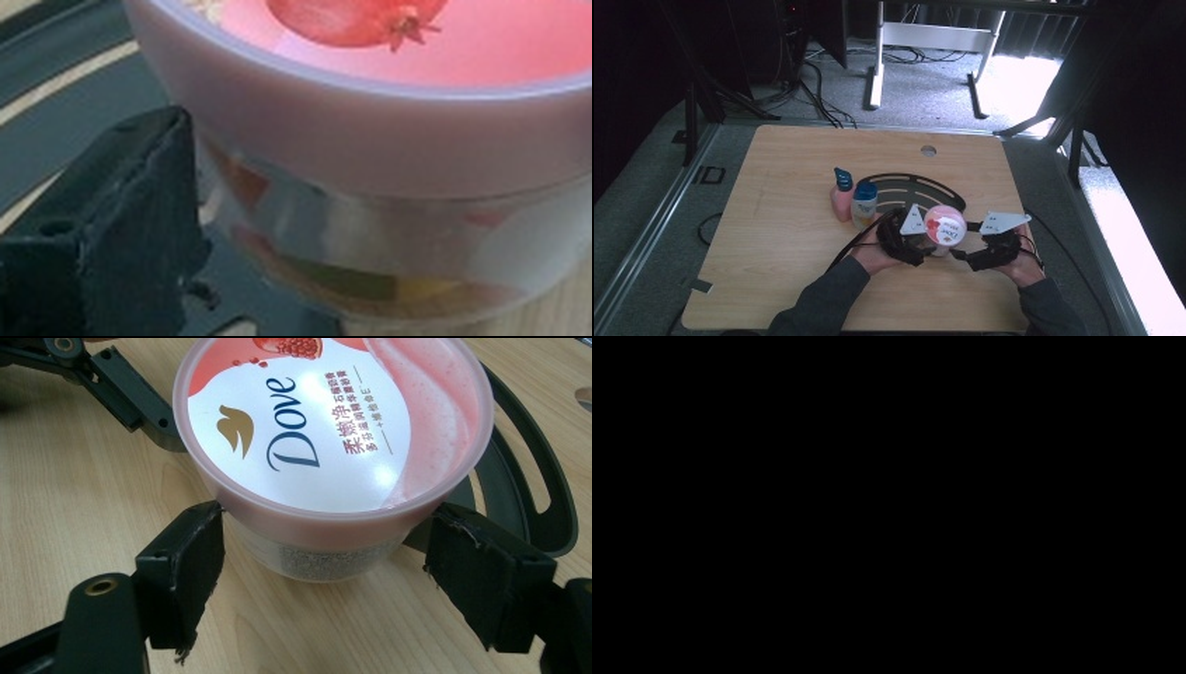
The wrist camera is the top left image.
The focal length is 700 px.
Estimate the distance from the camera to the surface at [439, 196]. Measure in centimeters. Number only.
7.6

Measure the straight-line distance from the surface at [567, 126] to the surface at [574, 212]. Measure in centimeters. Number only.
2.5

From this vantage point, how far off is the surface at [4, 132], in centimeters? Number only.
24.5

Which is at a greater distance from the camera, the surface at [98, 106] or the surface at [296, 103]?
surface at [98, 106]

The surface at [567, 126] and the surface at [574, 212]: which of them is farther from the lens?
surface at [574, 212]

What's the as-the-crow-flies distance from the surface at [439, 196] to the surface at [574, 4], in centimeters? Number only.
2.5

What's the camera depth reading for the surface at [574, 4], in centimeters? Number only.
6.9

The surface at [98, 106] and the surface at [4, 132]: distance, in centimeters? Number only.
3.2

